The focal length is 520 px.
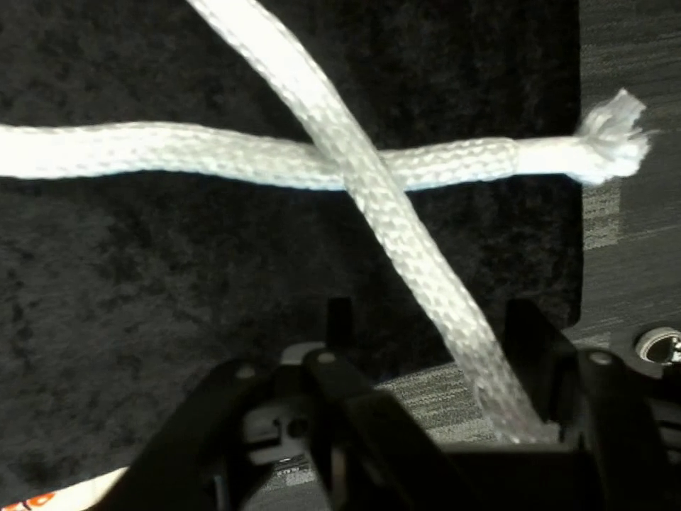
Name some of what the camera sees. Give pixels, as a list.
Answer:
- rope (367, 173)

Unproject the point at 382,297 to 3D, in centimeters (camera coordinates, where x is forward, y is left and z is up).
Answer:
(19.6, -1.6, -1.6)

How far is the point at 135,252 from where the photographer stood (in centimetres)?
17.3

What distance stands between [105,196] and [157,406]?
83 mm

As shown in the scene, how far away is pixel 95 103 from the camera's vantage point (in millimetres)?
154

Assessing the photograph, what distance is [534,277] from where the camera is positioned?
0.196 metres

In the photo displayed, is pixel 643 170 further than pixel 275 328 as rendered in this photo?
Yes

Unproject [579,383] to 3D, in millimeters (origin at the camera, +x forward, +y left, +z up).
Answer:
(113, -52, -28)

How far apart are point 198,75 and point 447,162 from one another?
8.1cm

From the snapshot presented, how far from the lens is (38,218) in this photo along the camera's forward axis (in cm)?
16.4

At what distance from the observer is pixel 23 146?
14.6 centimetres

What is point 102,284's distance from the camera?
17.5 centimetres

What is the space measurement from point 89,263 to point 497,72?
0.147m

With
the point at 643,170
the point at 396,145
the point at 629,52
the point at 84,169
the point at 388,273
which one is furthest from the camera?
the point at 643,170

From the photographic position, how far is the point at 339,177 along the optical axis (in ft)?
0.518

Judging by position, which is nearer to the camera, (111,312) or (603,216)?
(111,312)

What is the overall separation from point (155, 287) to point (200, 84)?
0.070 m

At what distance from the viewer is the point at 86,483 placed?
0.671 ft
